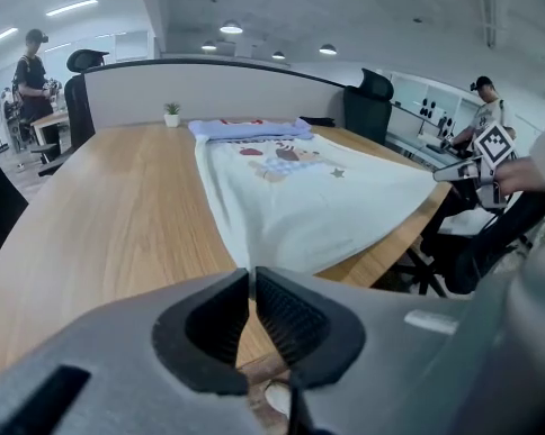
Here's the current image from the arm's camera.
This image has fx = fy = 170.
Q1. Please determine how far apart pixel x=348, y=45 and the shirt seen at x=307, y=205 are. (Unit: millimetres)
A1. The actual distance between pixel x=348, y=45 and the shirt seen at x=307, y=205 is close to 6972 millimeters.

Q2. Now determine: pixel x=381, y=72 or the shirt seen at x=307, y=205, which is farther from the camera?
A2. Of pixel x=381, y=72 and the shirt seen at x=307, y=205, the one with the larger depth is pixel x=381, y=72.

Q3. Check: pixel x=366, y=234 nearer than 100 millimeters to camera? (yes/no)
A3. No

